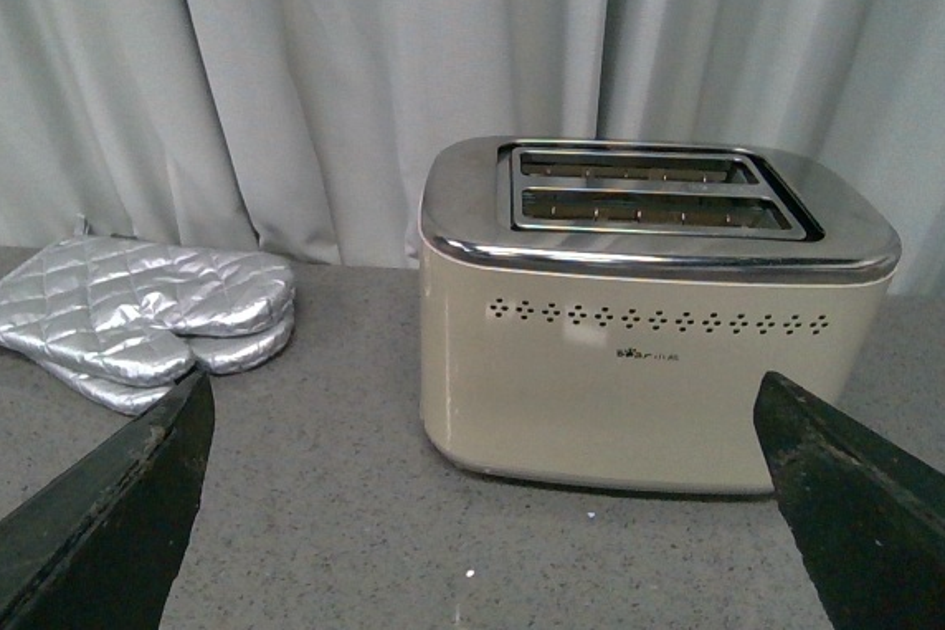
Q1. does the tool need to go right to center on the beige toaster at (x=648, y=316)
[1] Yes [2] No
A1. 1

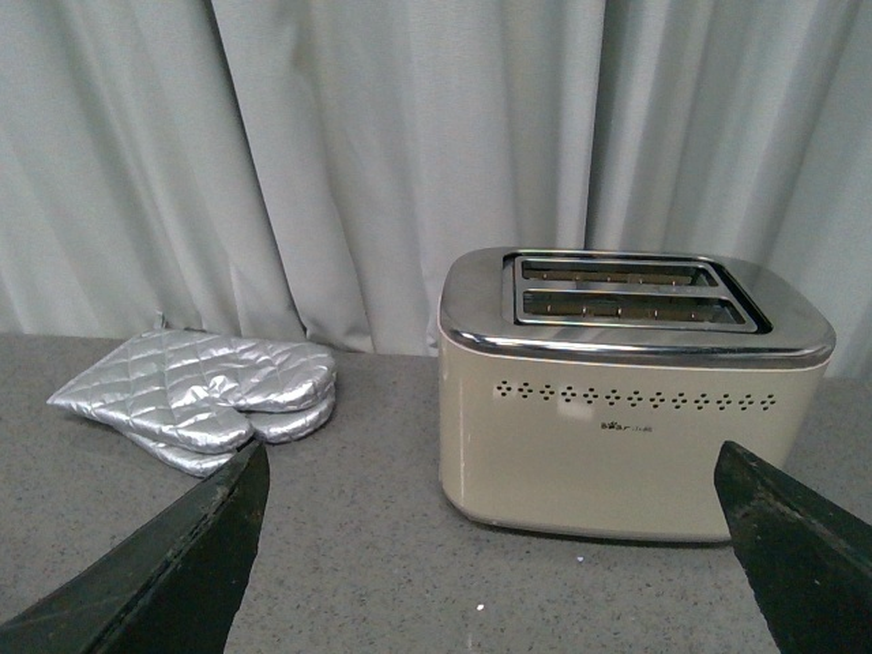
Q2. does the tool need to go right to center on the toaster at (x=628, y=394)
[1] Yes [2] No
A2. 1

